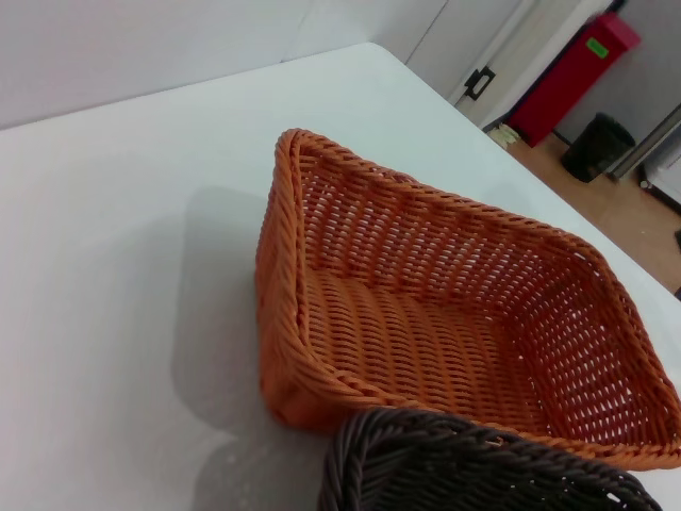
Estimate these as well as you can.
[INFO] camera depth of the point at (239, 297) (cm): 47
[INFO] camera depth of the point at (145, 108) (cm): 56
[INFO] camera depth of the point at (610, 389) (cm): 50
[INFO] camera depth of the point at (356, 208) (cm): 50
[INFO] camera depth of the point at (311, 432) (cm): 42
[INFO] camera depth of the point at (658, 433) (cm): 45
